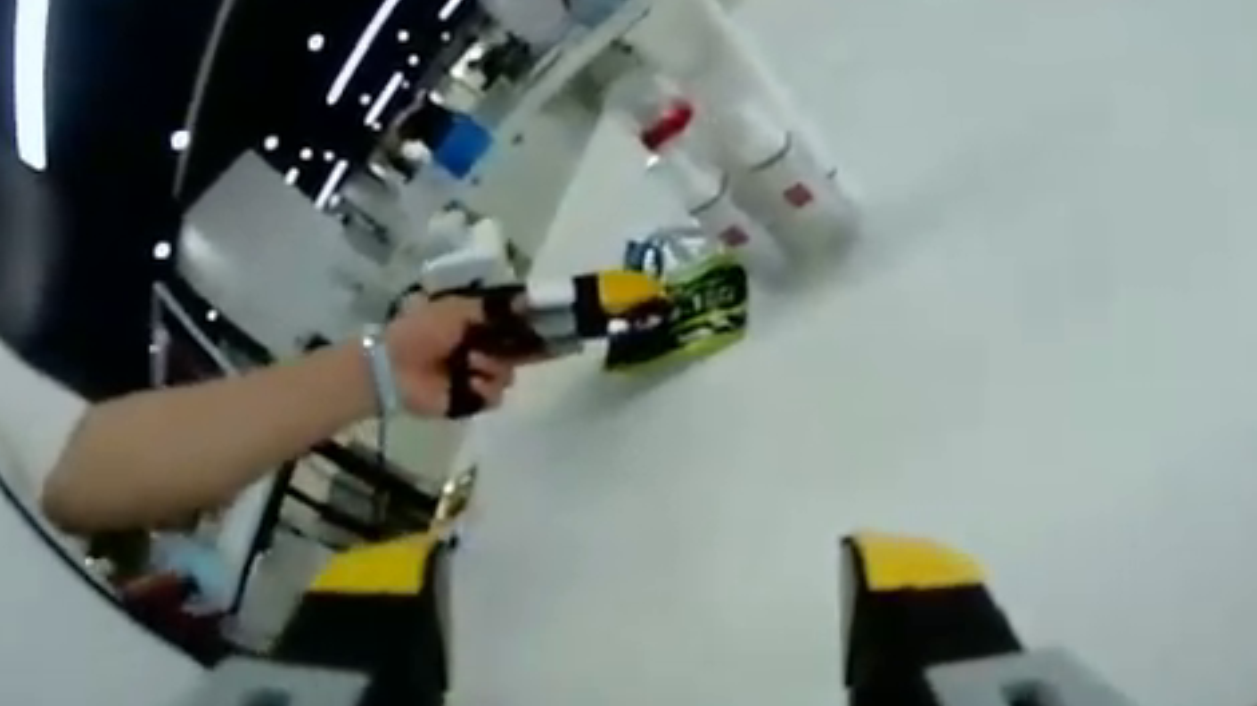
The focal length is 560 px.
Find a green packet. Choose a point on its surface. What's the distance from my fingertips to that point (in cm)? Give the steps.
Where the fingertips would meet: pixel (692, 524), depth ≈ 12.8 cm
Green packet: pixel (710, 290), depth ≈ 41.0 cm
Forward = object depth - fingertip depth = 41.0 - 12.8 = 28.2 cm
Right of the fingertips ≈ 3.6 cm
Down from the fingertips ≈ -5.9 cm
Straight-line distance = sqrt(forward^2 + right^2 + down^2) = sqrt(28.2^2 + 3.6^2 + (-5.9)^2) = 29.0 cm
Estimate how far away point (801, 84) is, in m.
0.541
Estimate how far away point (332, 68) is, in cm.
424.6
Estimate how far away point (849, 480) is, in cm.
23.9
